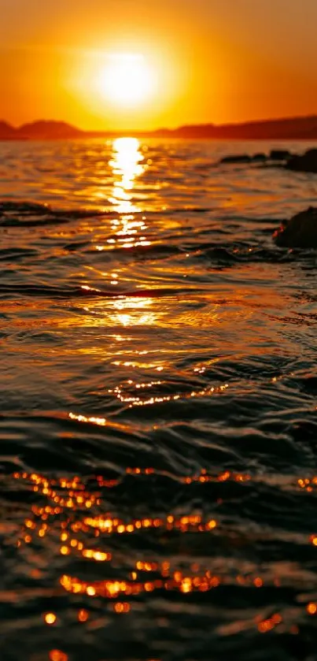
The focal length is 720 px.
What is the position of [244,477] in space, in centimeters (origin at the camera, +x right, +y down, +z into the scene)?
(48, 83, 409)

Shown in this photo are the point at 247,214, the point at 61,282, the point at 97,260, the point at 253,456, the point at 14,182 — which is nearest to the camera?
the point at 253,456

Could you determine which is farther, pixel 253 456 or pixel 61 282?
pixel 61 282

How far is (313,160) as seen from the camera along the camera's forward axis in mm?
46125

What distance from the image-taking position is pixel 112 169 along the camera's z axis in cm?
5575

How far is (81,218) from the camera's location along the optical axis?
65.7 ft

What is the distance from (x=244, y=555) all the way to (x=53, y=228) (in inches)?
584

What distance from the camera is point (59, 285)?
407 inches

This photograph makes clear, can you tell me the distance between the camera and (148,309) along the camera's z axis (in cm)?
863

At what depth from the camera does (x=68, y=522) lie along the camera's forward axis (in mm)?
3588

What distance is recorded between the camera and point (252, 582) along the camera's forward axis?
315 cm

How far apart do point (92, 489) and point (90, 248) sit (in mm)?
10641

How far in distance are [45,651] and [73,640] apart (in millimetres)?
118

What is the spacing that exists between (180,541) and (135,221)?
54.3 ft

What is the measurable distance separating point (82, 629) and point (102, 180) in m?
38.6

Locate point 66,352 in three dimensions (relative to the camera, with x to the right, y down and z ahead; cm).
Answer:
(-82, 20, 649)

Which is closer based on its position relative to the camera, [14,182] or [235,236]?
[235,236]

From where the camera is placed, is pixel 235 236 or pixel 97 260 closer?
pixel 97 260

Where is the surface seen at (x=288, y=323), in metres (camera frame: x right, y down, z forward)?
(1.39, -0.08, 7.76)

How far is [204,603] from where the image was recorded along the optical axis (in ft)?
9.91

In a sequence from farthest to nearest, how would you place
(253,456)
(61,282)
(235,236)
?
1. (235,236)
2. (61,282)
3. (253,456)

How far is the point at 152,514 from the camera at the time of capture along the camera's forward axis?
3.70 meters

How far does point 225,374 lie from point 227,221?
13244 mm
